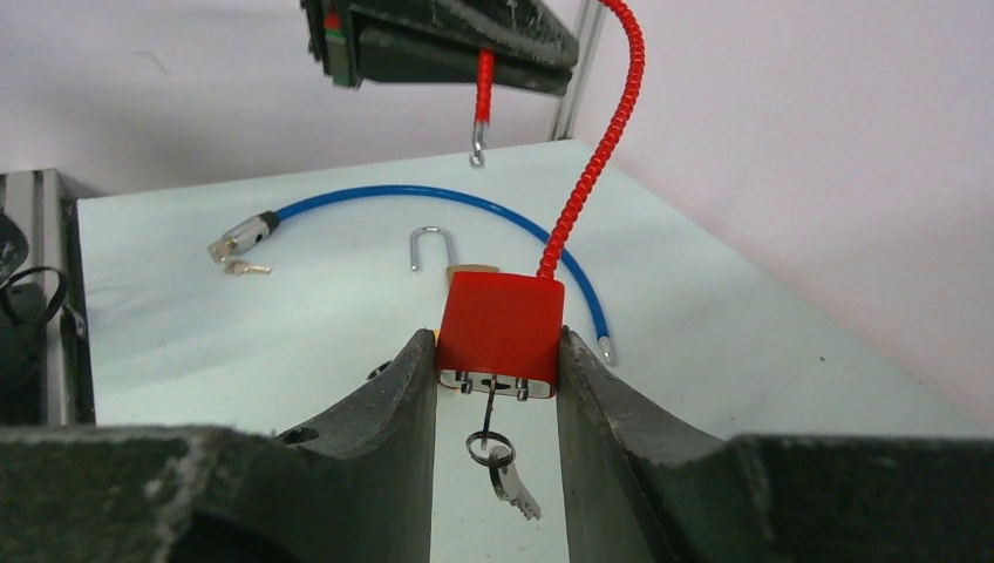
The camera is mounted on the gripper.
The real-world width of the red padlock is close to 3.2cm.
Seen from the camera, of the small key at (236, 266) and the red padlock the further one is the small key.
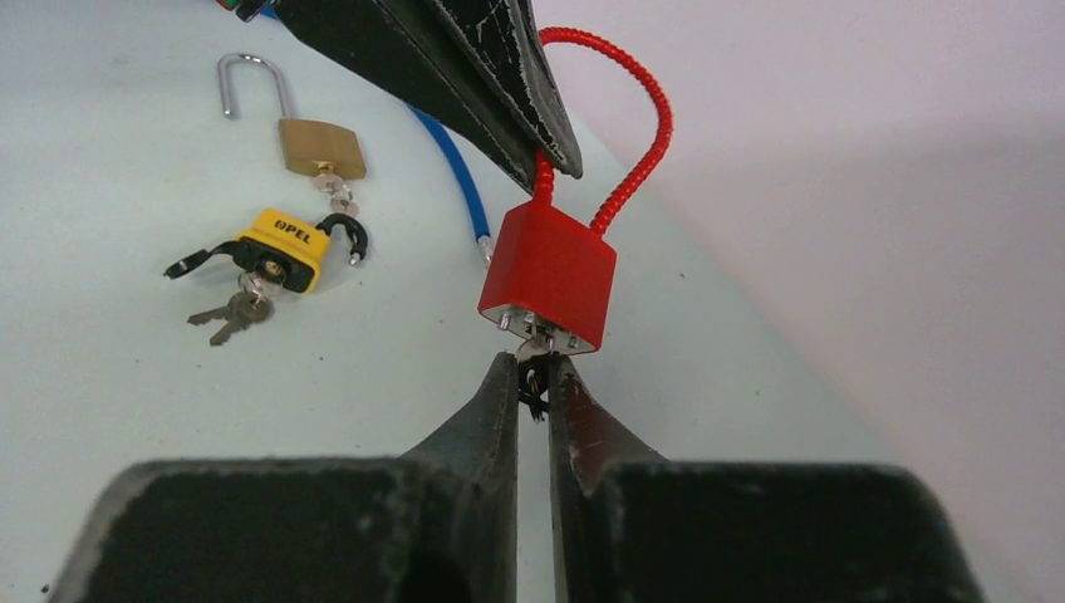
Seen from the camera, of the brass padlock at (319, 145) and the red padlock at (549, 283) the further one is the brass padlock.
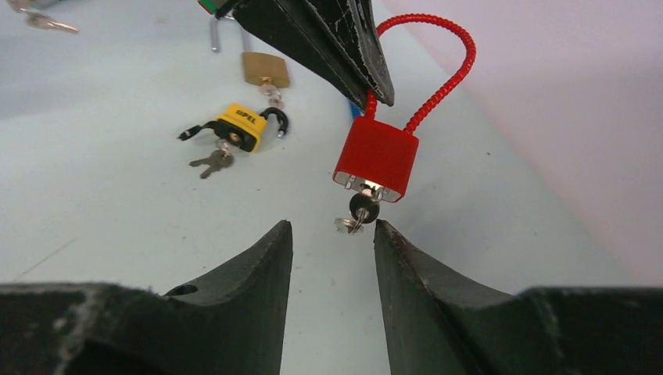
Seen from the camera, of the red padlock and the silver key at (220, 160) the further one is the silver key.
